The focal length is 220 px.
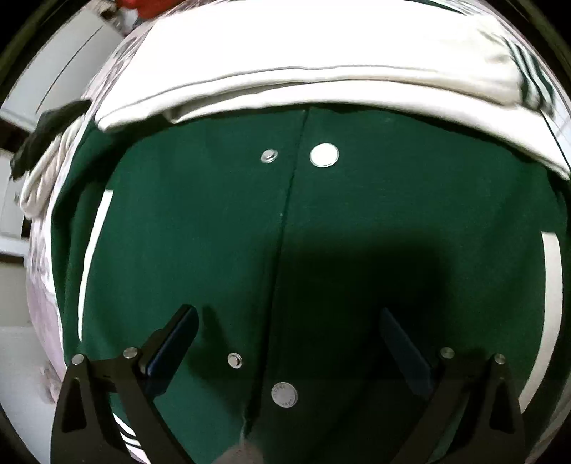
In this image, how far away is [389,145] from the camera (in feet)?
0.327

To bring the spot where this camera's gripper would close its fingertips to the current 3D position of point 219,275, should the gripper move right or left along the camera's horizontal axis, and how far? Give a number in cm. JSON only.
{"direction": "left", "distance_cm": 3.5}

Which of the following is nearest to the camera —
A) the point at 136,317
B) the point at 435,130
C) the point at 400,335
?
the point at 400,335

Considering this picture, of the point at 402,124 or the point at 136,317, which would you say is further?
the point at 136,317

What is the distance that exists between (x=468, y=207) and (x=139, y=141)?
0.254m

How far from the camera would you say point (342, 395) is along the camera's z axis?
0.084 m

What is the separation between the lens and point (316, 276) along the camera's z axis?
3.88 inches

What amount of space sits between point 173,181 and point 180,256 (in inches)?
2.08

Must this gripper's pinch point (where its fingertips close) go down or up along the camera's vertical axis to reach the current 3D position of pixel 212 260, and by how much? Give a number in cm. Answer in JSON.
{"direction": "up", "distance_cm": 2.5}

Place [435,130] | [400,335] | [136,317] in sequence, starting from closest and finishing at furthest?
1. [400,335]
2. [435,130]
3. [136,317]

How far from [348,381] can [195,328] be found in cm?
7.9

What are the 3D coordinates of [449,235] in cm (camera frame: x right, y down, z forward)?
(7.9, -0.3, 8.5)

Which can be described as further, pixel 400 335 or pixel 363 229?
pixel 363 229

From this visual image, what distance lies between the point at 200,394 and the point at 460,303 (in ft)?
0.493

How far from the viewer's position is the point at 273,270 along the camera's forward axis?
0.104 metres

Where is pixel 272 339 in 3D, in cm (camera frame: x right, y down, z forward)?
(-0.7, 4.6, 9.8)

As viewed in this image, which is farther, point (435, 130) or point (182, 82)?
point (182, 82)

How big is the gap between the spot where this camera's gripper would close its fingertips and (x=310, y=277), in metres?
0.038

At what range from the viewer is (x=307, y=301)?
0.097 metres

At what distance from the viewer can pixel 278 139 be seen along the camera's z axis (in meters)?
0.116

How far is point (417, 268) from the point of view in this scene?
3.45 inches

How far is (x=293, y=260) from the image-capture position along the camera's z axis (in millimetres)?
102

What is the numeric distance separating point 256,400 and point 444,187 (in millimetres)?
148

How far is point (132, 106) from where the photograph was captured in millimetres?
137

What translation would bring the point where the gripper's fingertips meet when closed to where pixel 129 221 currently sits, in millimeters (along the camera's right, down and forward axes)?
(-122, -51, 7)

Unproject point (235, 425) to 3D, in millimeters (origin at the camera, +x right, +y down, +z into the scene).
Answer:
(-30, 107, 92)

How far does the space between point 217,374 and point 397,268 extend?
10.8cm
